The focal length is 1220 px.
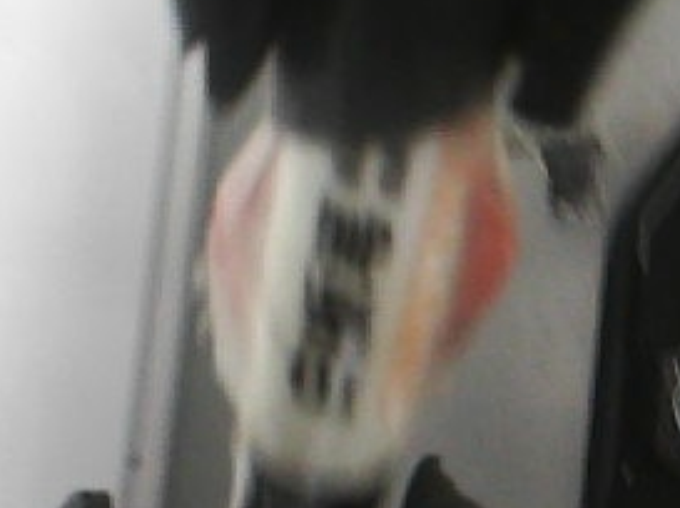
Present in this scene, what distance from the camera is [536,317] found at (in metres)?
1.067

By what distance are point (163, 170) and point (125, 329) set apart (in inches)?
2.14

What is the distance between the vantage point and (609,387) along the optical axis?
1.011 m

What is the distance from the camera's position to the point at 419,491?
11.8 centimetres

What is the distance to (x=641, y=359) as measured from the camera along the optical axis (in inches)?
37.62

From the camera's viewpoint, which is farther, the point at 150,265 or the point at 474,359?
the point at 474,359

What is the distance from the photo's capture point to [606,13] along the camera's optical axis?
0.271ft

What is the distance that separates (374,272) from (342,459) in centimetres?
2.2

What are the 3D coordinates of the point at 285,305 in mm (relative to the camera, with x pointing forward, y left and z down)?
(109, 5, 5)

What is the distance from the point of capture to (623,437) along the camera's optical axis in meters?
0.960

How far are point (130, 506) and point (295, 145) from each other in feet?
1.034

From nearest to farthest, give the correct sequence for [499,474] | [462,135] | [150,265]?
[462,135] → [150,265] → [499,474]

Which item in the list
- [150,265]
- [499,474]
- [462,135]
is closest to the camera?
[462,135]

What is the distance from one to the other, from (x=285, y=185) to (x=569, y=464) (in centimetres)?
98.4

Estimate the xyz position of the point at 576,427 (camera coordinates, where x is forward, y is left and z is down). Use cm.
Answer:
(105.2, -20.2, 14.8)

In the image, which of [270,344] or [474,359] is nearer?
[270,344]

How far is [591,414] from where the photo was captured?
41.18 inches

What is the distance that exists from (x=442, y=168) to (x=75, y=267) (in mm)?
291

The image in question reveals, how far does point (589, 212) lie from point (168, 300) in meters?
0.725

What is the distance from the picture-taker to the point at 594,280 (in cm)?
106.6

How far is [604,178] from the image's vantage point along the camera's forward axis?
107.5 cm

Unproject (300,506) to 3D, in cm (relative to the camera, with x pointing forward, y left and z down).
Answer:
(12.0, 0.4, 2.5)
